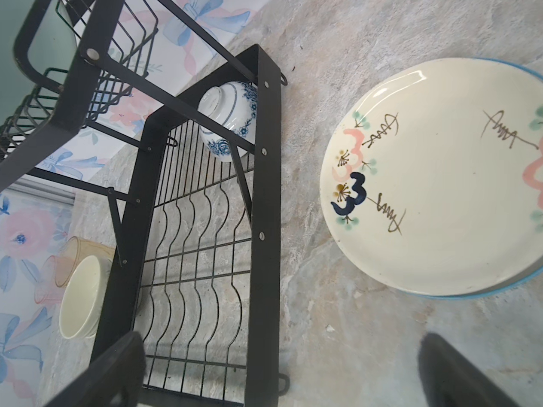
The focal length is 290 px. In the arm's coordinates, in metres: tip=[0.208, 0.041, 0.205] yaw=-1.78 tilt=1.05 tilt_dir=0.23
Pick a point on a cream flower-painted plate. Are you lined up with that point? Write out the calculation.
Cream flower-painted plate: pixel (460, 170)
Going straight down, the gripper lands at: (421, 335)
Gap right in the image: about 0.059 m
Gap up in the image: about 0.120 m
Image right, in the arm's axes = (cos(yaw), sin(yaw)) = (cos(-1.78), sin(-1.78)) = (-0.208, -0.978)
Image up, in the arm's axes = (-sin(yaw), cos(yaw)) = (0.978, -0.208)
Move = gap right * image right + gap up * image up = 0.059 * (-0.208, -0.978) + 0.120 * (0.978, -0.208) = (0.105, -0.083) m
Goal = tip + move = (0.208, 0.041) + (0.105, -0.083) = (0.313, -0.042) m
Distance to move = sqrt(0.105^2 + (-0.083)^2) = 0.134 m
Lined up (within 0.02 m)? 0.134 >= 0.02, so no
